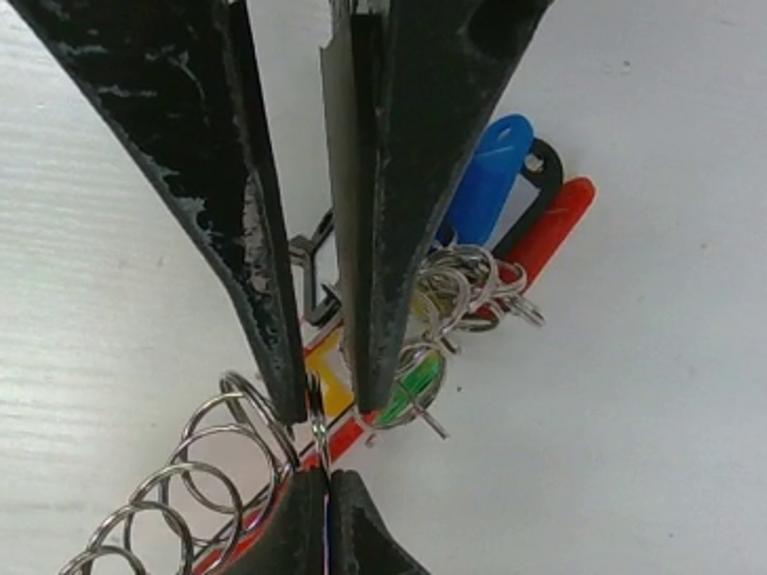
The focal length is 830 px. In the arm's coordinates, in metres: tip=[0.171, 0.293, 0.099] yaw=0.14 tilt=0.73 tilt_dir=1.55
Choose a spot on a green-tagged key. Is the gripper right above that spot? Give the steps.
Green-tagged key: pixel (409, 392)
Spot straight below the gripper: (286, 400)
Error right in the picture ~ 0.029 m
Error up in the picture ~ 0.007 m
Picture right, in the arm's axes = (cos(yaw), sin(yaw)) = (cos(0.14), sin(0.14)) = (0.990, 0.140)
Picture up, in the arm's axes = (-sin(yaw), cos(yaw)) = (-0.140, 0.990)
Move = error right * picture right + error up * picture up = 0.029 * (0.990, 0.140) + 0.007 * (-0.140, 0.990) = (0.028, 0.011) m
Target = tip + move = (0.171, 0.293) + (0.028, 0.011) = (0.199, 0.304) m
Length of the move = sqrt(0.028**2 + 0.011**2) = 0.030 m
Lined up (within 0.02 m)? 0.030 >= 0.02, so no
